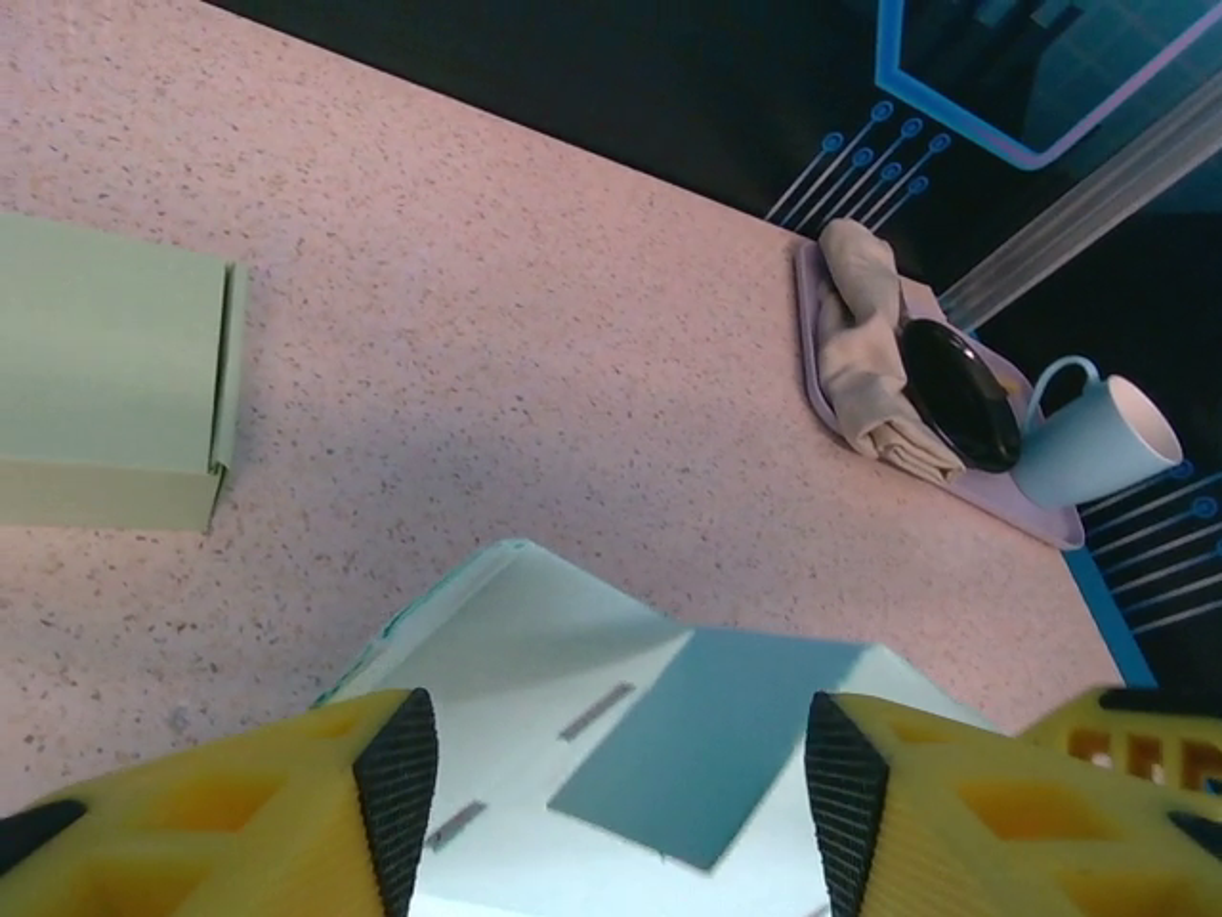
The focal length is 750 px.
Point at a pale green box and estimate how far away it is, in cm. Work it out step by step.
Pixel: (121, 329)
Edge pixels: (114, 525), (124, 239)
Size in pixels = sqrt((124 - 114)**2 + (525 - 239)**2) = 286 px
True size ~ 11.1 cm
Depth = focal length * true size / size in pixels = 750 * 11.1 / 286 = 29.1 cm
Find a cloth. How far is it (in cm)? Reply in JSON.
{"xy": [863, 377], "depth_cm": 53.9}
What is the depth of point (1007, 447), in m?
0.628
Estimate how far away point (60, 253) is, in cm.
27.1
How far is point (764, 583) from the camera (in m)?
0.429
